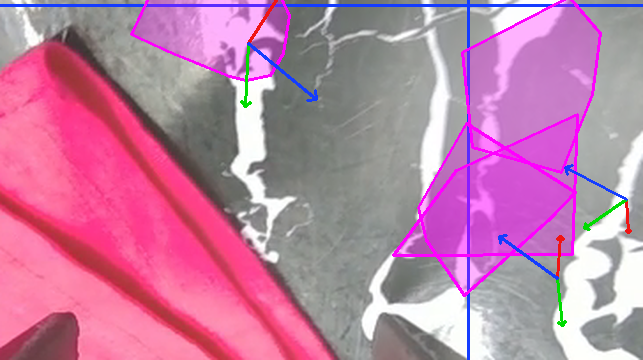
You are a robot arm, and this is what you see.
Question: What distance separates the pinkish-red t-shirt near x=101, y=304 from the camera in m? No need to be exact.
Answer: 0.17 metres.

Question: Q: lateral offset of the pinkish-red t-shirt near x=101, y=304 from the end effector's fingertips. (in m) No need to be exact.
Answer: About 0.03 metres to the left, I think.

